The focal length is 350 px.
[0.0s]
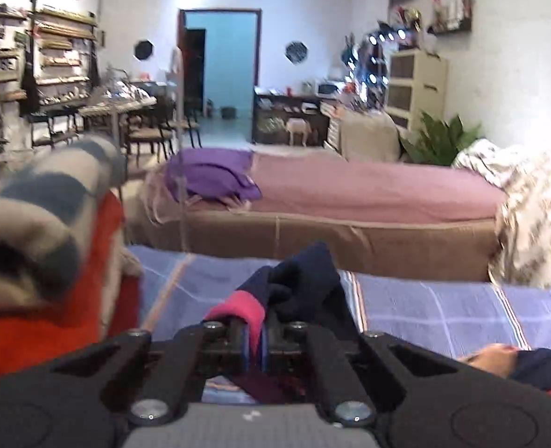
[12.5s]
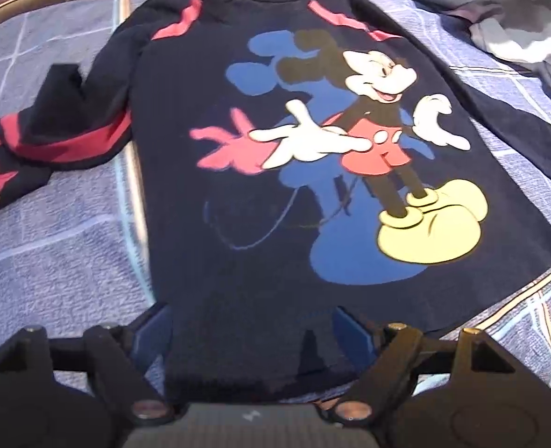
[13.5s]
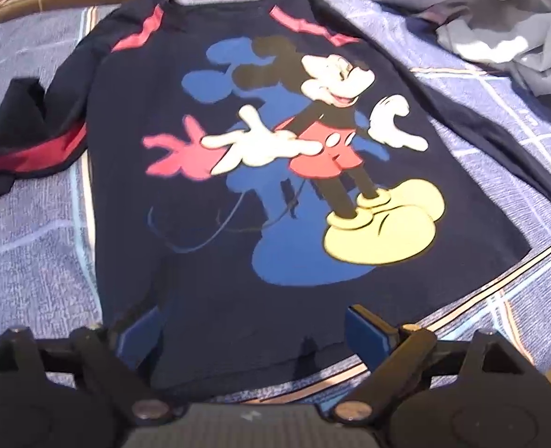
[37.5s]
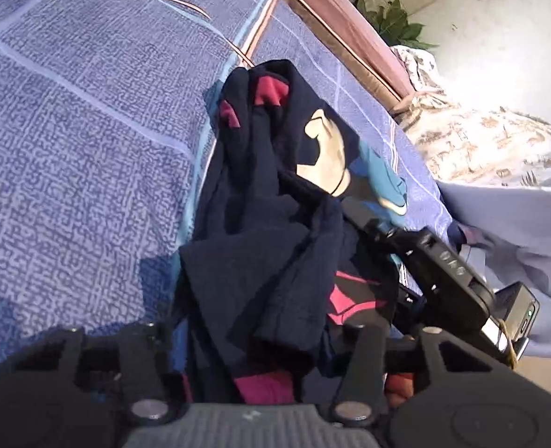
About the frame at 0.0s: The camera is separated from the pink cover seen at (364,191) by 44.4 in.
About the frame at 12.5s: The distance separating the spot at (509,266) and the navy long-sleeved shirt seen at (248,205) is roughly 9.3 in.
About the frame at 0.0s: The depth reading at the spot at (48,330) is 7.4 in.
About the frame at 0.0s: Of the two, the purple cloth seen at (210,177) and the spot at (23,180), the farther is the purple cloth seen at (210,177).
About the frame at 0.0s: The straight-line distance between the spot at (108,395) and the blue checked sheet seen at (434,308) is 23.6 in.
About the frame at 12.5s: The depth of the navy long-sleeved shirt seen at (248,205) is 9.9 in.
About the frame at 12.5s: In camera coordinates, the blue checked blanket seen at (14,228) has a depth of 8.3 in.
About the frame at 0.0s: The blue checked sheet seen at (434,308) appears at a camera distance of 21.9 in.
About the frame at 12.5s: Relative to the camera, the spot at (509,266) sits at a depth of 10.2 in.
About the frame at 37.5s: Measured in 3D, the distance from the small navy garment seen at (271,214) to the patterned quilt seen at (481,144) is 40.5 in.
